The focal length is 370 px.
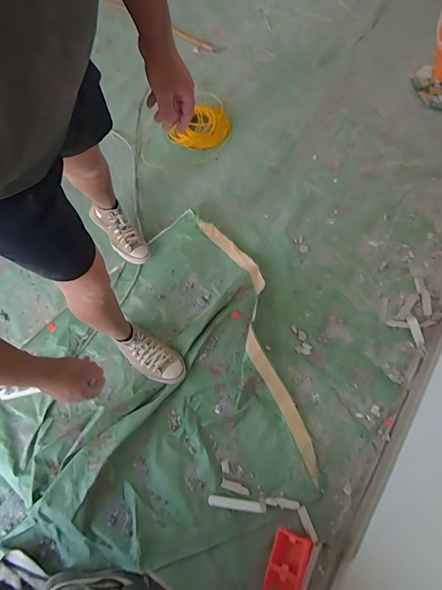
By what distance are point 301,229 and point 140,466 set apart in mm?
957

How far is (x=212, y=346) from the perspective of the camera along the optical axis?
1.20 m

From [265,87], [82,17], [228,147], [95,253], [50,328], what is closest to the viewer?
[82,17]

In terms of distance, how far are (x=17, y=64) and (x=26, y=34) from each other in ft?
0.07

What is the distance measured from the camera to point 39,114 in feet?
1.10

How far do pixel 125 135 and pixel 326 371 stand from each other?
1204mm

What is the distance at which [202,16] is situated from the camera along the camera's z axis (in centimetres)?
192.0

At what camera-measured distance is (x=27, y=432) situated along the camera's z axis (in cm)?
108.9

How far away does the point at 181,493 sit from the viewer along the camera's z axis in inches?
40.69

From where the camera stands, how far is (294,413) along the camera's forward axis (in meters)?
1.11

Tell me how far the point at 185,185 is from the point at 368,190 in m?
0.72

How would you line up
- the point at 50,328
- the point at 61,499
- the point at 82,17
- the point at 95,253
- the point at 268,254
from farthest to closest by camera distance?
1. the point at 268,254
2. the point at 50,328
3. the point at 61,499
4. the point at 95,253
5. the point at 82,17

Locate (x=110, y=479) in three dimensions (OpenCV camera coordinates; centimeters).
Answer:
(-30.8, 51.4, 102.6)

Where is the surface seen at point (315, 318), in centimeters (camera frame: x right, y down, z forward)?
(31.5, 7.8, 122.7)

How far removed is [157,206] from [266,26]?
1.21 m

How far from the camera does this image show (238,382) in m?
1.16

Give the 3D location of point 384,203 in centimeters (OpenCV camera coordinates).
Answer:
(63.2, -35.7, 142.5)

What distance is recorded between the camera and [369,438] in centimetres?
108.6

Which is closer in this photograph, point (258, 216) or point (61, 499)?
point (61, 499)

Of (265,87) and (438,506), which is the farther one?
(265,87)

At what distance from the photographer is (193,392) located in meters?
1.12

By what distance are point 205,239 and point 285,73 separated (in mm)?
987
